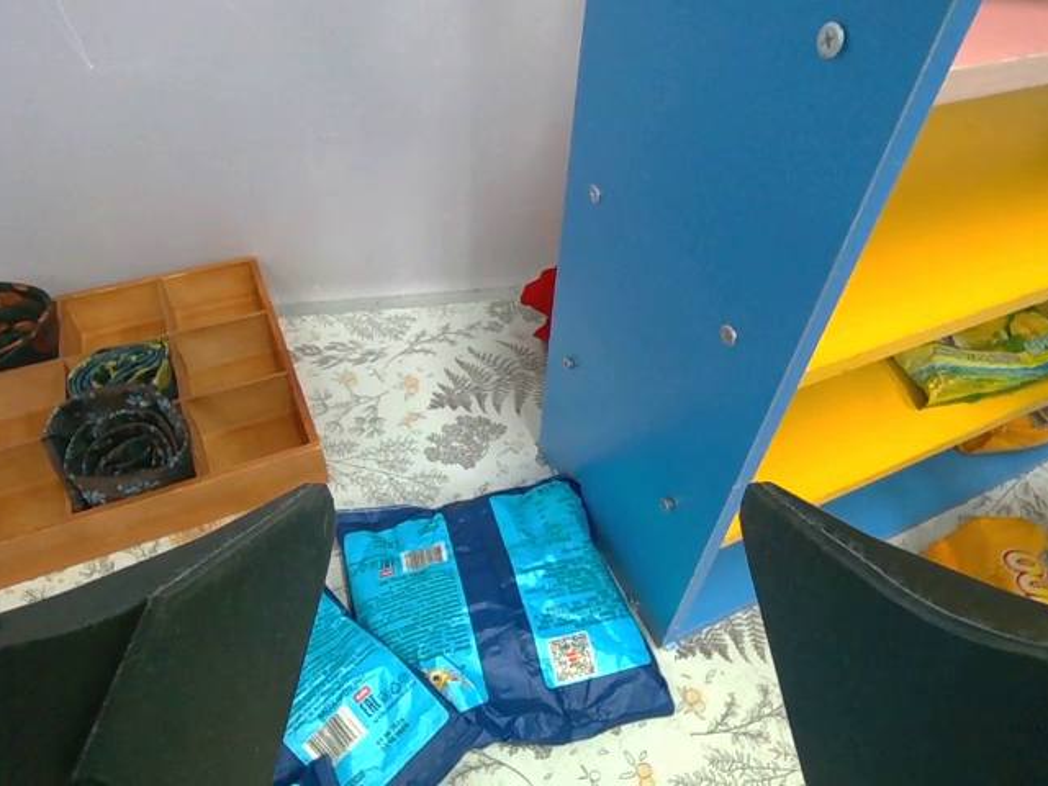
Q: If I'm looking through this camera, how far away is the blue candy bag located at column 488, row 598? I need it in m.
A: 0.466 meters.
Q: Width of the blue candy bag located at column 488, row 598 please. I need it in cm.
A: 16.3 centimeters.
